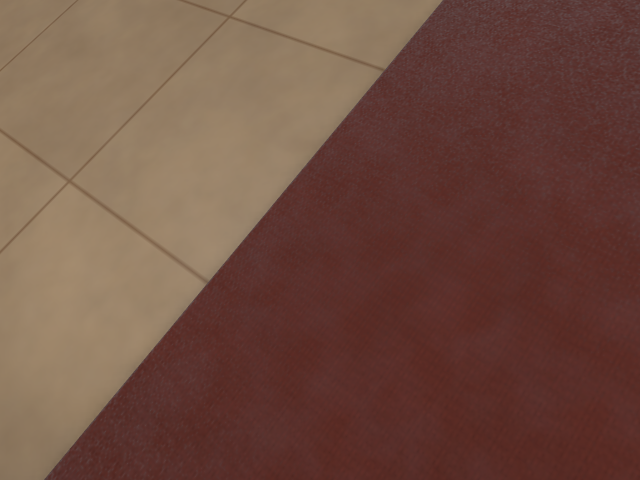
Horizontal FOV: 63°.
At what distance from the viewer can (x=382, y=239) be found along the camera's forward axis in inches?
21.73

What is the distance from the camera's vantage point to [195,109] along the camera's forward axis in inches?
29.73

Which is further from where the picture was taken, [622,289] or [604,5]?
[604,5]

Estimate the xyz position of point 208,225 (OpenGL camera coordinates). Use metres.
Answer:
(-0.139, 0.018, -0.645)

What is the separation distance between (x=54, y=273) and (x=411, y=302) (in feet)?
1.528

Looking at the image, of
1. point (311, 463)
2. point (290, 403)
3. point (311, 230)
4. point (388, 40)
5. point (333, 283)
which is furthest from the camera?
point (388, 40)

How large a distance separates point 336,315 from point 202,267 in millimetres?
187

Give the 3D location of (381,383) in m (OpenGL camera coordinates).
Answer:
(0.057, -0.133, -0.480)

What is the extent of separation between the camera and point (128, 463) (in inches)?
19.95

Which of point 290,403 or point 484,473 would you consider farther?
point 290,403

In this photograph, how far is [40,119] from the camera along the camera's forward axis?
84.2 cm

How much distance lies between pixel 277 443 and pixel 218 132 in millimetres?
427

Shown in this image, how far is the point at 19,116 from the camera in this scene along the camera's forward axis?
0.862 m

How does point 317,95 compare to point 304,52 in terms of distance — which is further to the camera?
point 304,52

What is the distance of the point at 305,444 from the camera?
18.56 inches

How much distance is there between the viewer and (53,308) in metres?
0.647

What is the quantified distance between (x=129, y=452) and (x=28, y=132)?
574 millimetres

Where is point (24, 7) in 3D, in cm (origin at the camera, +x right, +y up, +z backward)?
(-59.0, 46.5, -103.5)

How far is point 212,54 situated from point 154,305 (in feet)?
1.365

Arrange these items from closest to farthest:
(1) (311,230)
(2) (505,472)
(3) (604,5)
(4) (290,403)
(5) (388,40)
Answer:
(2) (505,472) < (4) (290,403) < (1) (311,230) < (3) (604,5) < (5) (388,40)

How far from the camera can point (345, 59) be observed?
0.723 meters

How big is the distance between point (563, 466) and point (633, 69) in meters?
0.429

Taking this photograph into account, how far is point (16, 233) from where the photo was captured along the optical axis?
0.729m
